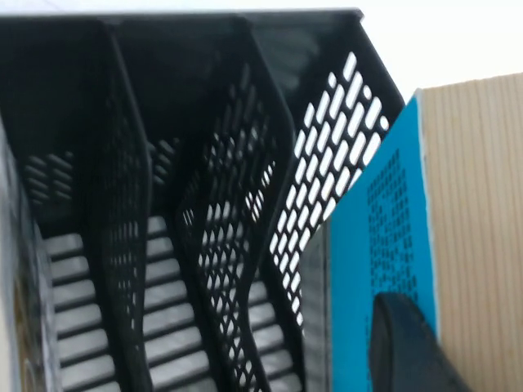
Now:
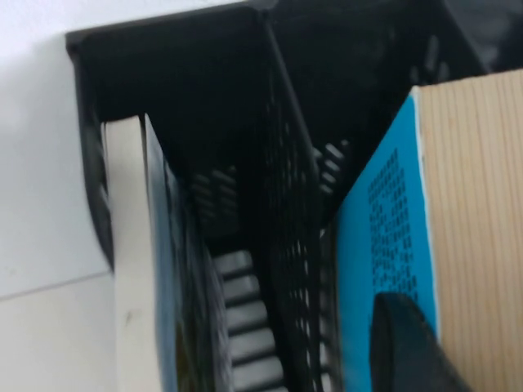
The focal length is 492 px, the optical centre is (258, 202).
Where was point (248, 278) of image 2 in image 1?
[77, 259]
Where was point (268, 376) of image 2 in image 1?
[92, 347]
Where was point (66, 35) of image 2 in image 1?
out of view
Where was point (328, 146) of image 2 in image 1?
[161, 142]
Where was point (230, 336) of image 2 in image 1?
[56, 311]
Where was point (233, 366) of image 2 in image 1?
[58, 338]
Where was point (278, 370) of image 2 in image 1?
[103, 341]
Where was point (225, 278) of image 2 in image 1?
[54, 259]
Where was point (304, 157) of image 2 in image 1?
[138, 147]
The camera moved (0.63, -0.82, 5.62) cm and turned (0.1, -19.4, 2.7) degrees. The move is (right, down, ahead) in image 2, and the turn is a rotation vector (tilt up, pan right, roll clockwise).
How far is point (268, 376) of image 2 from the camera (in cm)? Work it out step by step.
Match in image 1: (92, 347)
Lens distortion: small
With the camera's turn undone = (92, 347) rotated by (-0.1, 19.4, -2.7) degrees = (271, 344)
Shift in y = 344 − 376 = -32 px
Pixels from centre = 344 − 202 = 142 px
Depth = (focal length × move down − pixels from centre × move ahead) / shift = (492 × (-0.82) − 142 × 5.62) / (-32) = (-403.44 − 798.04) / (-32) = -1201.48 / (-32) = 37.5 cm
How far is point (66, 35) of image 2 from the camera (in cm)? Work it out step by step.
Match in image 1: out of view, so can't triangulate
Depth by eye ≈ 19.8 cm
